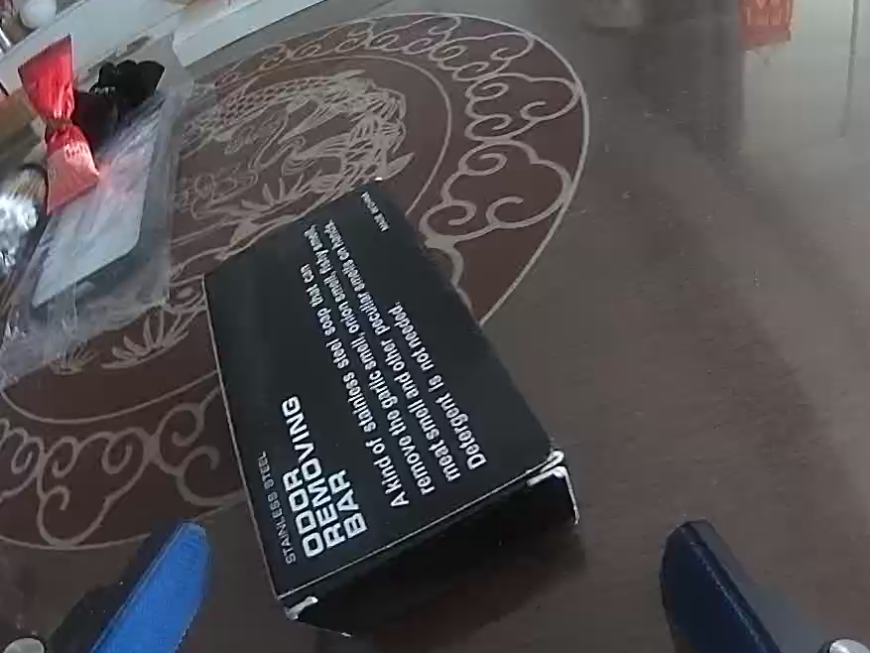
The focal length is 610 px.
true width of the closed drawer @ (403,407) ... Not in frame.
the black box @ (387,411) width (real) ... 59 mm.
